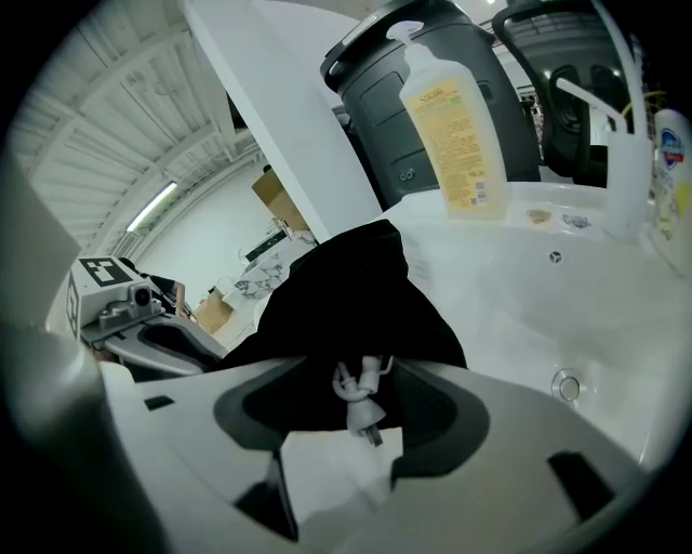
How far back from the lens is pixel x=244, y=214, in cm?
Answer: ~315.5 centimetres
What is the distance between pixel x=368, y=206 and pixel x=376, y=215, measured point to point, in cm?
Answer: ~5.4 centimetres
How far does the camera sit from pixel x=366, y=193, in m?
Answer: ~0.574 metres
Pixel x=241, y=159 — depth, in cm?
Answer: ~274.9 centimetres
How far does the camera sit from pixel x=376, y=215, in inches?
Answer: ~24.4 inches
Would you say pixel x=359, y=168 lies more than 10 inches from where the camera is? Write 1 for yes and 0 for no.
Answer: 1
